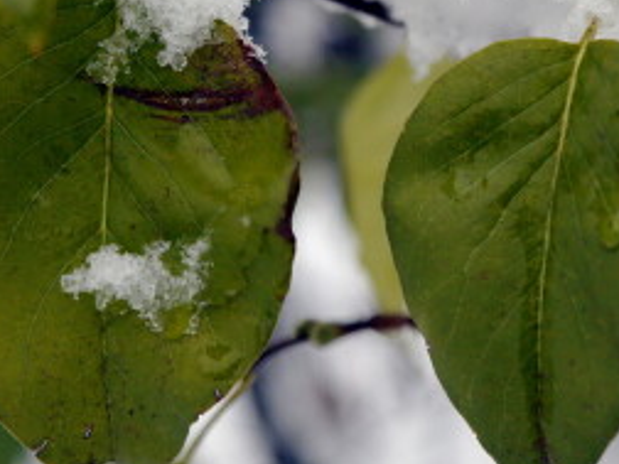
1. The surface at (237, 62) and the dark branch at (332, 332): distance?
approx. 3 inches
2. Compare the dark branch at (332, 332) with the surface at (50, 340): which one is closer to the camera?
the surface at (50, 340)
3. How far does the surface at (237, 62) lie from the point of view of this shot?
approx. 9 inches
4. What's the depth to the surface at (182, 187)?
approx. 9 inches
